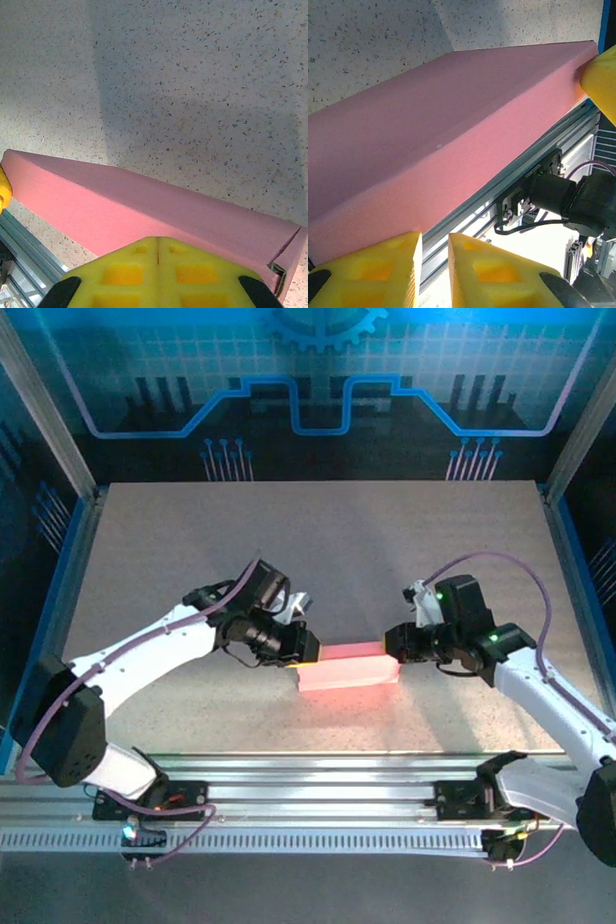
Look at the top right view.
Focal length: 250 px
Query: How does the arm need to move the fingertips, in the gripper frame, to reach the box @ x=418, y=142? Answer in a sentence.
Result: Measured from the fingertips in the gripper frame, the box @ x=418, y=142 lies 0.2 inches to the left, 1.3 inches up and 0.7 inches forward.
